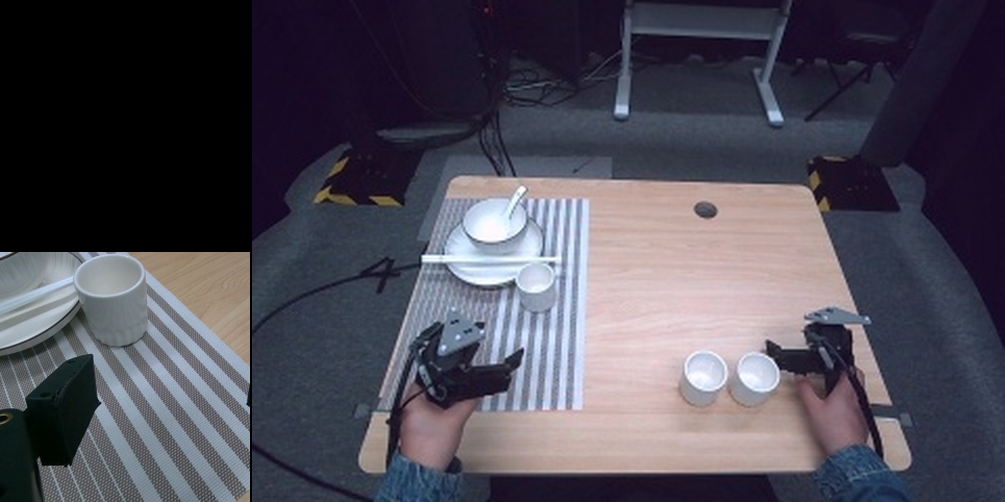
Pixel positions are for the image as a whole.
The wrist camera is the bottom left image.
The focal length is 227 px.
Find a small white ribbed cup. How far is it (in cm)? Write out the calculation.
Location: (112, 299)
Opposite edges: (79, 300), (146, 300)
Apparent span = 146 - 79 = 67 px
Real span ≈ 5.9 cm
Distance = focal length * real span / apparent span = 227 * 5.9 / 67 = 20.0 cm
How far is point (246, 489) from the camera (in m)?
0.169
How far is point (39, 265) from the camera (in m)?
0.238
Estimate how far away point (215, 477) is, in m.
0.174
